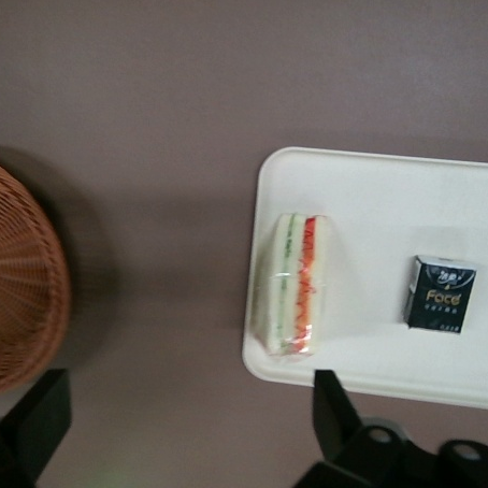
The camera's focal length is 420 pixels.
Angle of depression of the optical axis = 74 degrees
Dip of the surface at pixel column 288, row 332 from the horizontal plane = 38 degrees
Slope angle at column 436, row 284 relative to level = 7 degrees
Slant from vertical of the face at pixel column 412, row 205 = 89 degrees
